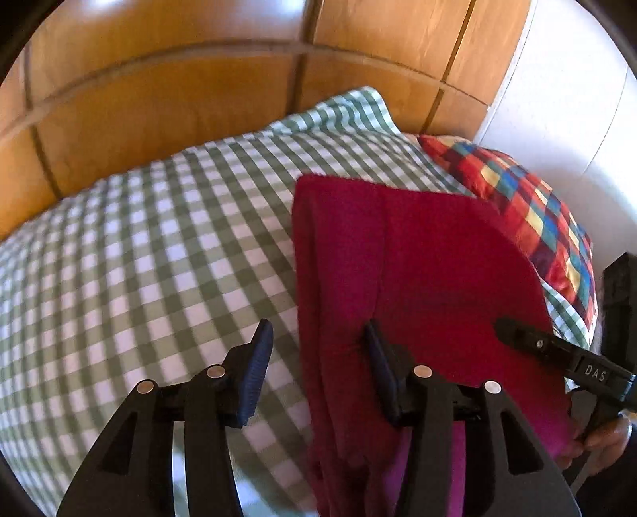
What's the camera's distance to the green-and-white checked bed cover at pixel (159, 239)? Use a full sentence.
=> The green-and-white checked bed cover at pixel (159, 239) is at a depth of 7 in.
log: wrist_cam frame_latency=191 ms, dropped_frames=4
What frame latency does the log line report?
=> 191 ms
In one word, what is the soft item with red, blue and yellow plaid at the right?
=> Pillow
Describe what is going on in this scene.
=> Black grippers are at work over a bed, with a dark red piece of cloth held up in front of the camera. The bedding behind it has a checked pattern, and there is a brightly coloured plaid pillow to the right. A tan panelled surface runs along the top, and part of a person's hand shows at the lower right.
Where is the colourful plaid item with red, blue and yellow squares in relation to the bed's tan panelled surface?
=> Next to it, on the right
